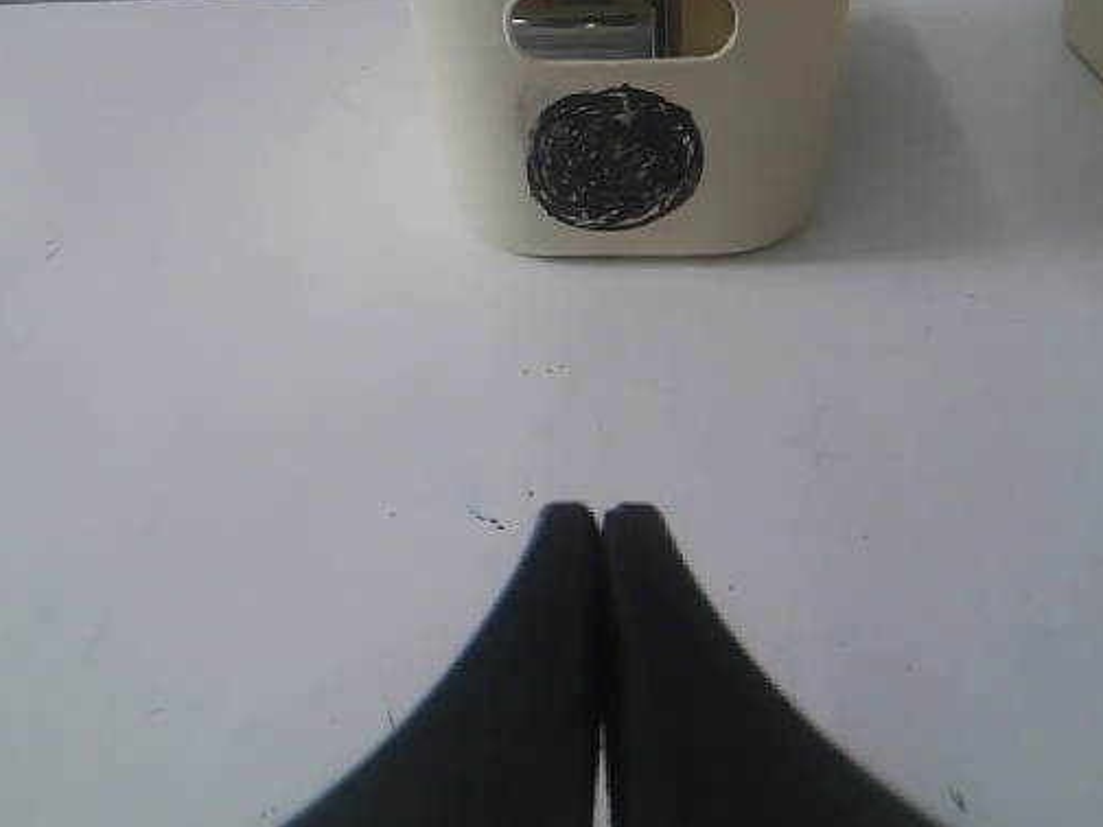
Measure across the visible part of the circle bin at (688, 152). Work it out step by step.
Physical span ≈ 15.7 cm
Opposite edges: (416, 37), (843, 37)
Apparent span = 843 − 416 = 427 px
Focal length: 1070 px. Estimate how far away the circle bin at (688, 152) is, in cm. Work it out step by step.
Distance from the camera = focal length × physical span / apparent span = 1070 × 15.7 / 427 = 39.3 cm
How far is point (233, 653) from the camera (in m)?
0.29
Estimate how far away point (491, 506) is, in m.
0.33
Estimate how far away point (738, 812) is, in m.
0.06
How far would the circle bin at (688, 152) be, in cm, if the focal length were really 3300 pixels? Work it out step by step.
Distance from the camera = focal length × physical span / apparent span = 3300 × 15.7 / 427 = 121.3 cm
